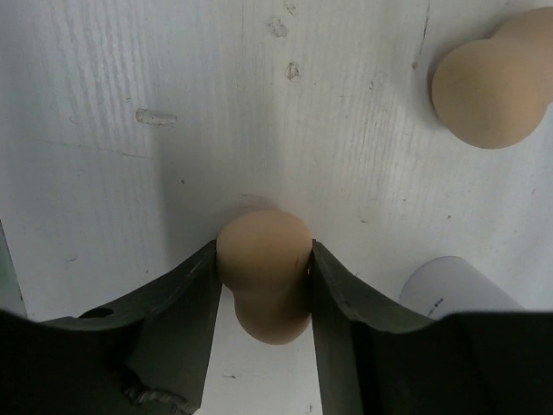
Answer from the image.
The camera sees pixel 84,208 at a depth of 13.3 cm.
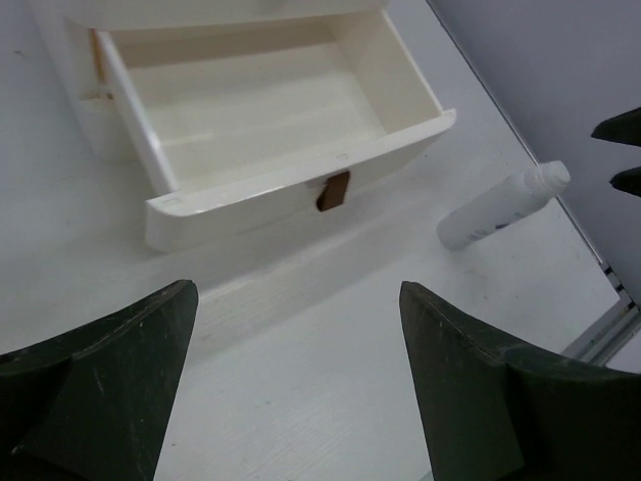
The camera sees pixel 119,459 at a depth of 9.2 cm.
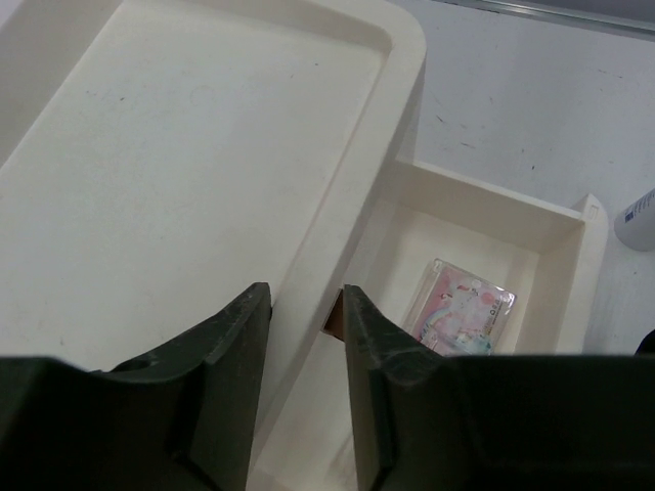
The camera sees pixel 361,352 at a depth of 9.1 cm.
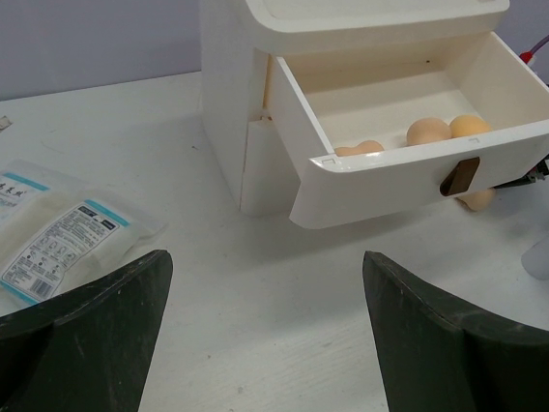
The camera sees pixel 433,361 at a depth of 8.1 cm.
